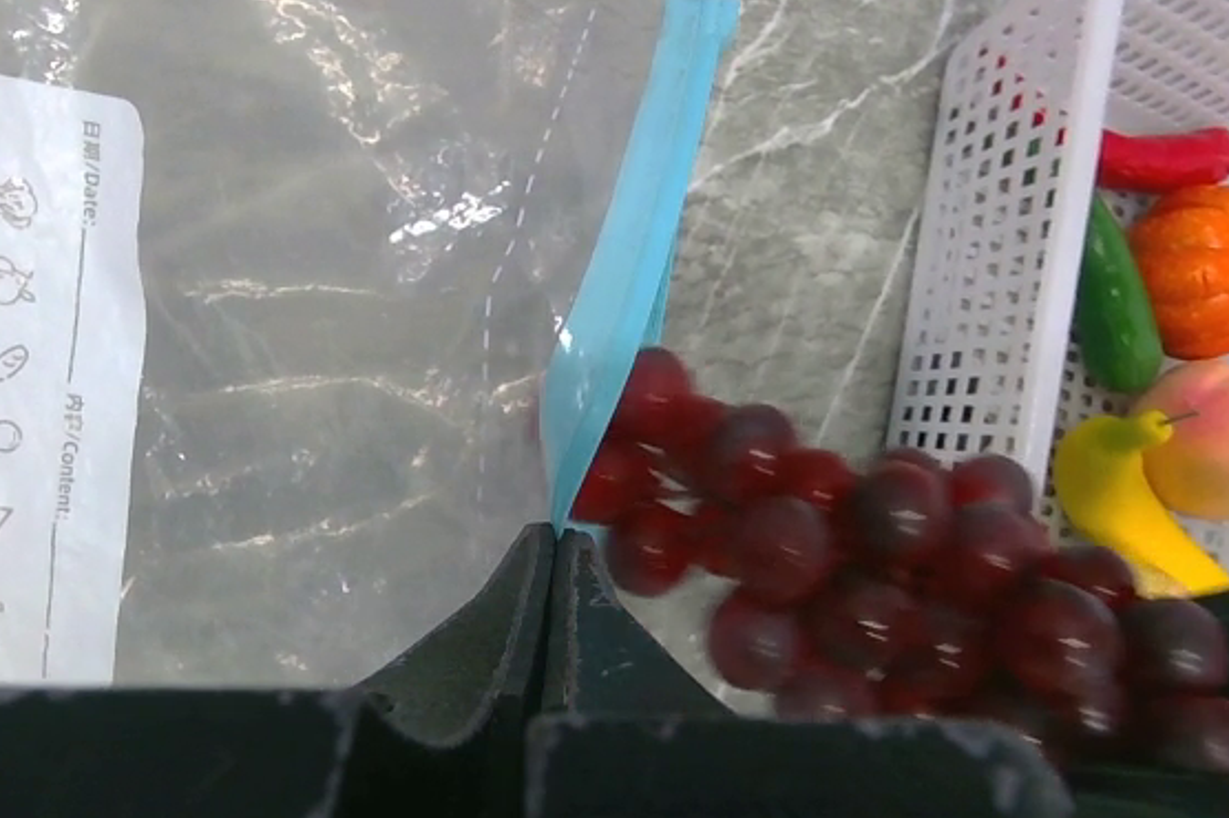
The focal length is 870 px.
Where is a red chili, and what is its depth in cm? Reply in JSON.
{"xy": [1170, 162], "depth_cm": 39.3}
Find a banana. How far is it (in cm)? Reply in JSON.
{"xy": [1108, 496], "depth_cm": 38.8}
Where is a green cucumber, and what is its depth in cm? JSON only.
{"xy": [1117, 334], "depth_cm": 39.2}
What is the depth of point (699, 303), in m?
0.333
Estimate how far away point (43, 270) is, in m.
0.242
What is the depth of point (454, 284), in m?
0.292
